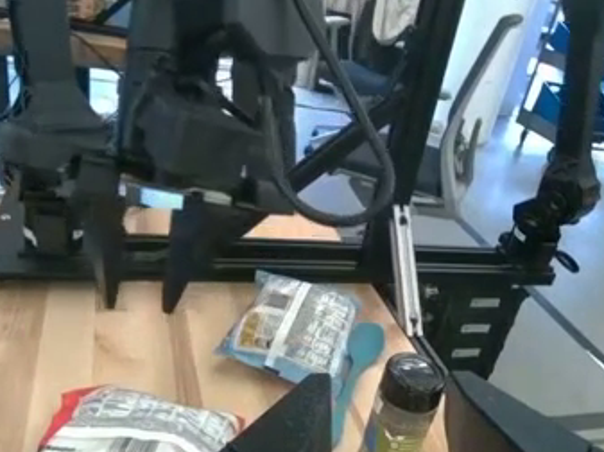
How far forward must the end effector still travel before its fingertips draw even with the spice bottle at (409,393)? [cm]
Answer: Estimated 25.5 centimetres.
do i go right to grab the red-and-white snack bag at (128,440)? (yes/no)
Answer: no
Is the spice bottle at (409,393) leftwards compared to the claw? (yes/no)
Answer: no
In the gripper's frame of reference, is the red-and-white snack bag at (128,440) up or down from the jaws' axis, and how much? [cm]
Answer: Move 16.6 centimetres down.
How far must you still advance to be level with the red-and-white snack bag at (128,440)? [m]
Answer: 0.228 metres in the pointing direction.
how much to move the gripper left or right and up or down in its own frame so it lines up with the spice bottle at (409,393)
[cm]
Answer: It's 3.4 centimetres right and 14.6 centimetres down.
